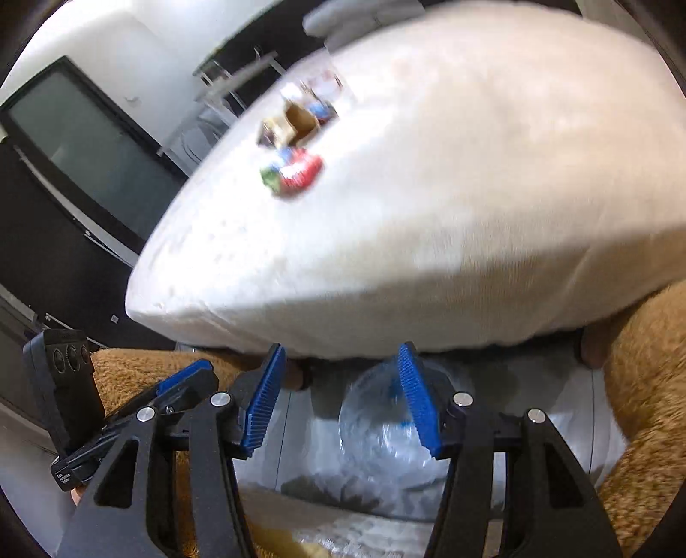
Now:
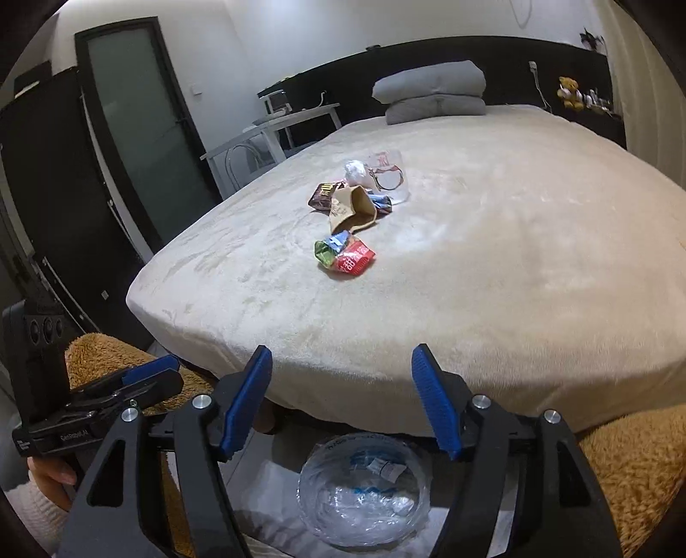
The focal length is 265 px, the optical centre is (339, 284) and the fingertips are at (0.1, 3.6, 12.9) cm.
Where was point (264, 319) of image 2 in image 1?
[234, 269]
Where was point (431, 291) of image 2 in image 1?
[393, 172]
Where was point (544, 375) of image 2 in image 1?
[562, 237]
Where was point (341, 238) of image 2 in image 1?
[284, 155]
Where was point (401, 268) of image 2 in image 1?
[353, 160]
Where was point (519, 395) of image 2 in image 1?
[539, 270]
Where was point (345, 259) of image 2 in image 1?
[291, 174]
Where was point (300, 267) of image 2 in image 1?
[256, 204]
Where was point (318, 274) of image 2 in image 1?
[273, 202]
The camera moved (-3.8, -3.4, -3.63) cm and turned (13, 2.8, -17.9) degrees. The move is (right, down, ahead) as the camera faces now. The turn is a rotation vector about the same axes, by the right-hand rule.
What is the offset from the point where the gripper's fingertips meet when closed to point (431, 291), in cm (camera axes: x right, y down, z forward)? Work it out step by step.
Same point in image 1: (393, 172)
Lens distortion: too large to triangulate
Estimated depth: about 24.3 cm
Right of the camera: about 8.9 cm
Down from the camera: about 0.6 cm
Offset = (right, down, depth) - fingertips = (8.9, 0.6, 24.3) - (0.1, 3.6, 12.9) = (8.8, -3.0, 11.4) cm
Between the fingers? no
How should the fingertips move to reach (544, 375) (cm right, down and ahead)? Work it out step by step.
Same point in image 1: (562, 237)
Lens distortion: too large to triangulate
Estimated depth: about 16.2 cm
Right of the camera: about 17.2 cm
Down from the camera: about 7.6 cm
Offset = (right, down, depth) - fingertips = (17.2, 7.6, 16.2) - (0.1, 3.6, 12.9) = (17.1, 4.0, 3.3) cm
Between the fingers? no
